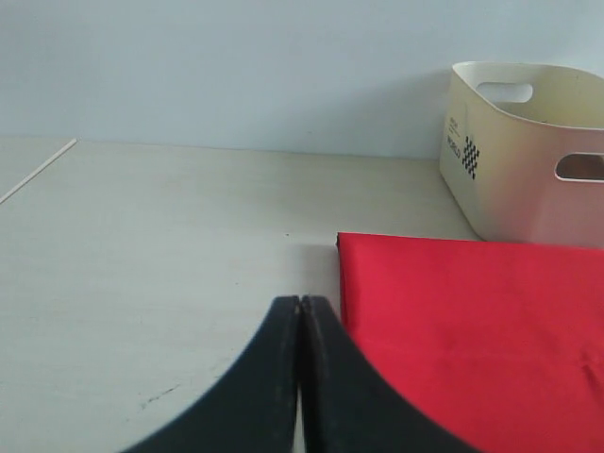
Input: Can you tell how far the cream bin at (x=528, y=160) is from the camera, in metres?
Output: around 0.430 m
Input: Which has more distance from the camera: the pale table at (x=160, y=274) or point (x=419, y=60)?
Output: point (x=419, y=60)
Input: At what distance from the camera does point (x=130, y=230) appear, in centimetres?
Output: around 50.7 cm
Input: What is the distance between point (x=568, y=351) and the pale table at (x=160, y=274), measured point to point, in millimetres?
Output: around 354 mm
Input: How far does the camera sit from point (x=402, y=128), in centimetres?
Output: around 67.1 cm
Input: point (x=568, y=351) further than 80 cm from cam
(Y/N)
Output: N
